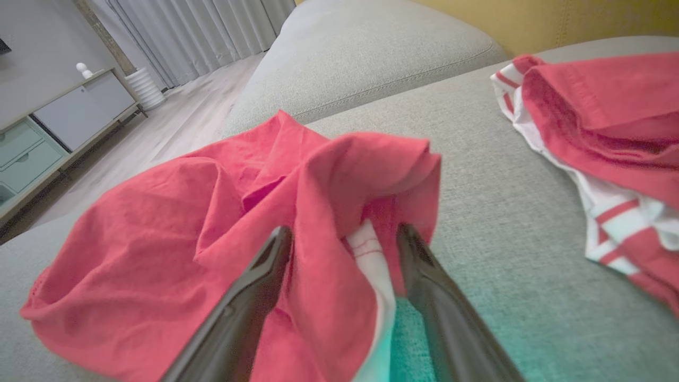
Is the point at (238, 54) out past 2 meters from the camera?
Yes

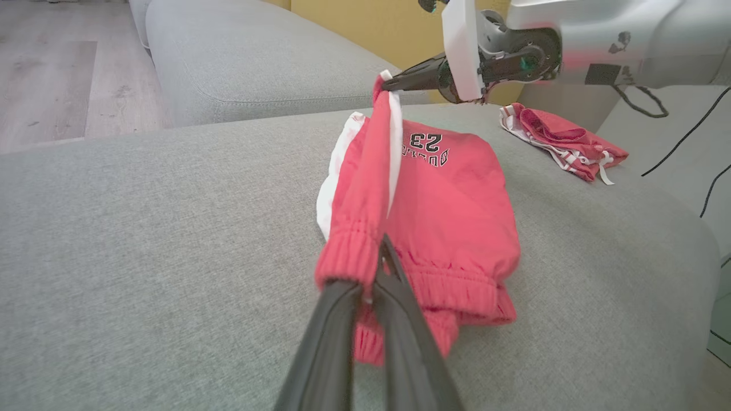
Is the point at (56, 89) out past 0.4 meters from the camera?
Yes

